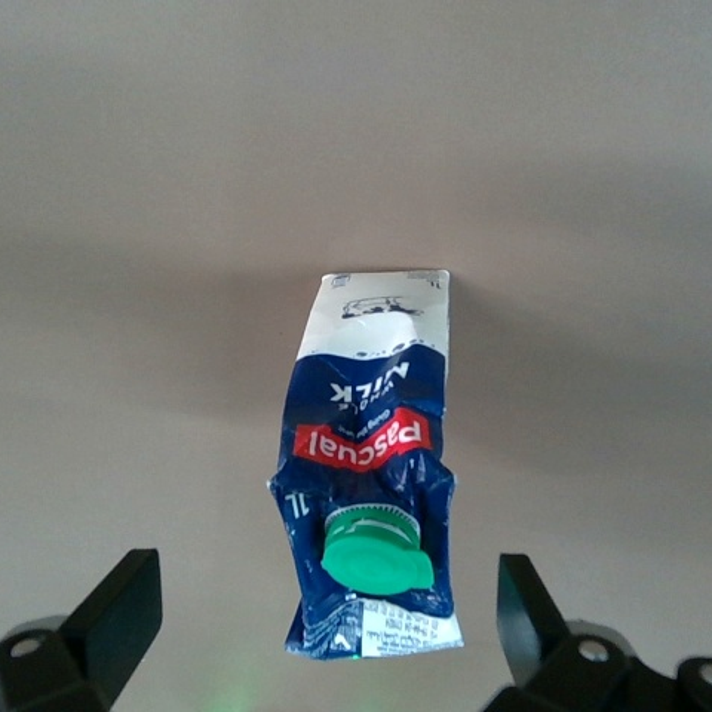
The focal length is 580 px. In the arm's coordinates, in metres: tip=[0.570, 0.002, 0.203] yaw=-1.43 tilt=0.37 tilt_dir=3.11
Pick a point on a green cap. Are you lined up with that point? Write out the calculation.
Green cap: pixel (377, 551)
Going straight down, the gripper lands at: (338, 543)
Error right in the image ≈ 0.012 m
Error up in the image ≈ -0.002 m
Image right, in the arm's axes = (cos(yaw), sin(yaw)) = (cos(-1.43), sin(-1.43)) = (0.140, -0.990)
Image up, in the arm's axes = (-sin(yaw), cos(yaw)) = (0.990, 0.140)
Move = error right × image right + error up × image up = 0.012 × (0.140, -0.990) + (-0.002) × (0.990, 0.140) = (0.000, -0.012) m
New position = tip + move = (0.570, 0.002) + (0.000, -0.012) = (0.570, -0.010) m
Distance to move = √(0.000² + (-0.012)²) = 0.012 m
Lined up (within 0.02 m)? 0.012 < 0.02, so yes
